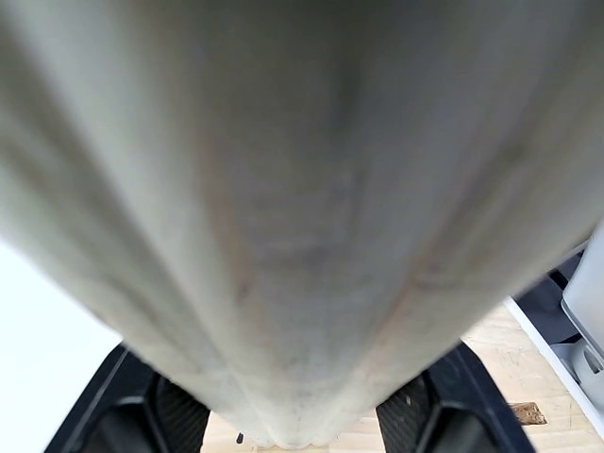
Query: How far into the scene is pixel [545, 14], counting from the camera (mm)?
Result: Pixel [545, 14] sits about 25 mm away.
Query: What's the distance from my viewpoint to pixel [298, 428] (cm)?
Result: Somewhere near 7.1 cm.
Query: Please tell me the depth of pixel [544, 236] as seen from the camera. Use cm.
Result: 4.0 cm.
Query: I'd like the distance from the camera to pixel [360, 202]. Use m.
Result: About 0.034 m.
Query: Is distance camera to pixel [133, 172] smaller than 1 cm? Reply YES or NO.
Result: NO.
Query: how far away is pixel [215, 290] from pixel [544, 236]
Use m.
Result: ~0.047 m
